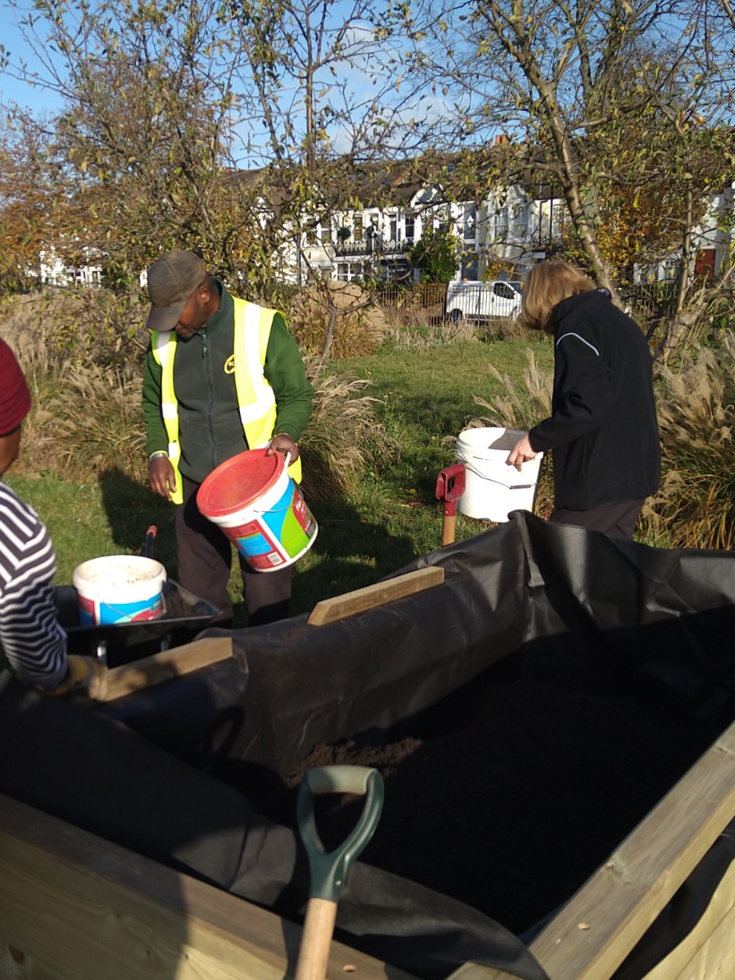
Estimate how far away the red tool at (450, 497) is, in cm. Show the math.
Opposite edges: (453, 464), (443, 546)
Actual size across the line of sight ≈ 35.4 cm
Size in the image = √((453 - 443)² + (546 - 464)²) = 83 px
Focal length ≈ 1100 px
Depth = focal length × actual size / size in the image = 1100 × 35.4 / 83 = 469.2 cm
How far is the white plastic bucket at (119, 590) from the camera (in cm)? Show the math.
Opposite edges: (72, 580), (165, 580)
Actual size across the line of sight ≈ 26.1 cm
Size in the image = 165 - 72 = 93 px
Depth = focal length × actual size / size in the image = 1100 × 26.1 / 93 = 308.7 cm
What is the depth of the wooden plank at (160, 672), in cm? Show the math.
Opposite edges: (88, 691), (232, 646)
Actual size across the line of sight ≈ 37.7 cm
Size in the image = √((232 - 88)² + (691 - 646)²) = 151 px
Depth = focal length × actual size / size in the image = 1100 × 37.7 / 151 = 274.6 cm
